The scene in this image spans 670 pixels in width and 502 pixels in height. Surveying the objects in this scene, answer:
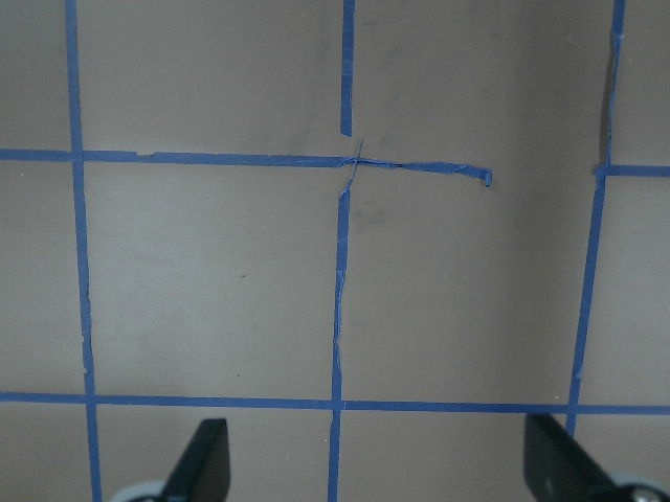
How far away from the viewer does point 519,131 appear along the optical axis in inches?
17.30

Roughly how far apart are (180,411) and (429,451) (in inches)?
10.01

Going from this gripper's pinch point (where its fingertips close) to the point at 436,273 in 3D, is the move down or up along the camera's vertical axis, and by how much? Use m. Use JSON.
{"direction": "up", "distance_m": 0.038}

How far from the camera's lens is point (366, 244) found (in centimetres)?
45.6

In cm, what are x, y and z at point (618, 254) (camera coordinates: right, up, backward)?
(26.8, -0.2, -46.0)

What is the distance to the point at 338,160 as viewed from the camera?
44.3 cm

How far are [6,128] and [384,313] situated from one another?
0.385 metres

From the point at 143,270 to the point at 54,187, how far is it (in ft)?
0.357

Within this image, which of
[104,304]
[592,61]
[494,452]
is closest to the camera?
[592,61]

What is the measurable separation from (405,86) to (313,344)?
0.838 ft

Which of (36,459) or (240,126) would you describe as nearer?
(240,126)

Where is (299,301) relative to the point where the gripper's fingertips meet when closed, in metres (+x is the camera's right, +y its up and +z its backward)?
(-0.047, 0.011, -0.305)

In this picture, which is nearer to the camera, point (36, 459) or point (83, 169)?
point (83, 169)

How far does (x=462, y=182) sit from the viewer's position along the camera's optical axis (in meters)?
0.447

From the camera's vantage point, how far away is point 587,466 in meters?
0.113

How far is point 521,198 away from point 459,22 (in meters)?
0.166

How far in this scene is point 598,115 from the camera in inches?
17.23

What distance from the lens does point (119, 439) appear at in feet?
1.603

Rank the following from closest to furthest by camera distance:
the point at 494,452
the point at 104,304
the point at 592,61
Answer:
the point at 592,61 < the point at 104,304 < the point at 494,452

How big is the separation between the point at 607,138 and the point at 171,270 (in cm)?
42.1

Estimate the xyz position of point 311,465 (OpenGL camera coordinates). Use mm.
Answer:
(-25, -218, -496)

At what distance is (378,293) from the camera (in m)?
0.465

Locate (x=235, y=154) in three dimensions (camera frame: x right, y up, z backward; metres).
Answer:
(-0.092, 0.090, -0.441)

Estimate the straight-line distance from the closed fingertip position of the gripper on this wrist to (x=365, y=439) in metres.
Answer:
0.356

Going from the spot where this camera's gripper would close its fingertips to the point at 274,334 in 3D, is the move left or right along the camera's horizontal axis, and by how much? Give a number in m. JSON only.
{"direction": "left", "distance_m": 0.072}

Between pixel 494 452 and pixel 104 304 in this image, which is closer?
pixel 104 304

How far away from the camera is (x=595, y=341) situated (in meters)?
0.475
